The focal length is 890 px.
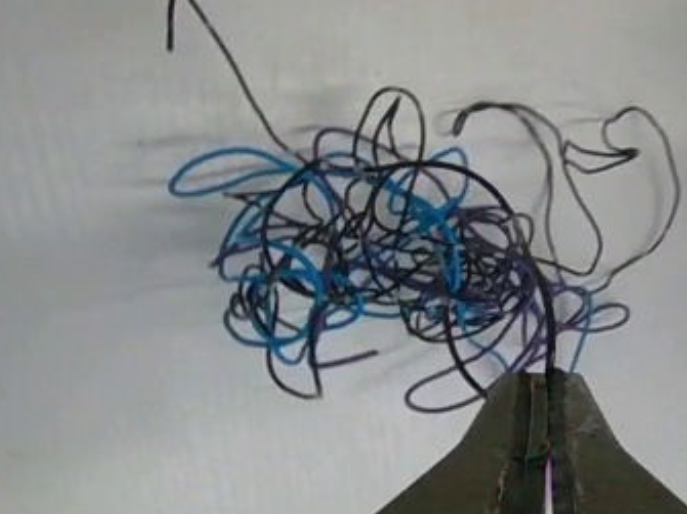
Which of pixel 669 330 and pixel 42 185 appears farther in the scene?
pixel 669 330

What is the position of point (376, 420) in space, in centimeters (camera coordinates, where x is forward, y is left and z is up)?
(33.4, -1.3, -6.1)

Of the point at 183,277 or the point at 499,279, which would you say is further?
the point at 499,279

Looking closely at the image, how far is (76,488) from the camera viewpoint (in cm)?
31.2

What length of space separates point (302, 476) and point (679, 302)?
0.170 metres

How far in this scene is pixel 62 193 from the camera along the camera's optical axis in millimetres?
298

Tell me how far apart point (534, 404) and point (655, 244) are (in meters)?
0.257

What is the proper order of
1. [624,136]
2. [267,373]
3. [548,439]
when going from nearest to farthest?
[548,439]
[267,373]
[624,136]

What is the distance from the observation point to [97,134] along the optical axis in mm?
299

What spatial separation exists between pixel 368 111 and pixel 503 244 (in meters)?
0.071

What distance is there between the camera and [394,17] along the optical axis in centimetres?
31.6

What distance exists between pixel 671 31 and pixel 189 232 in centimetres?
20.1

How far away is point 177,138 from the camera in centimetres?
30.4

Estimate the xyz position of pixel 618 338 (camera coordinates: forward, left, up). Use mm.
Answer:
(357, -114, -34)

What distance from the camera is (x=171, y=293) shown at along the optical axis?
0.310 metres

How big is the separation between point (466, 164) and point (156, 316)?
0.388 feet

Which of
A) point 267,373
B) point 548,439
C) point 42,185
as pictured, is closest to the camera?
point 548,439

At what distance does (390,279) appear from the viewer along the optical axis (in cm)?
32.3

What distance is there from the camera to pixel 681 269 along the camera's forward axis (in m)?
0.361

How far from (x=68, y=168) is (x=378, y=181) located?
0.096m

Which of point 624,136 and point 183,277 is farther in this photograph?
point 624,136

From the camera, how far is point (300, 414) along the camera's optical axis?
0.327m

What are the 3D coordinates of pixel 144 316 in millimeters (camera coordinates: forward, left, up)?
(310, 61, -19)
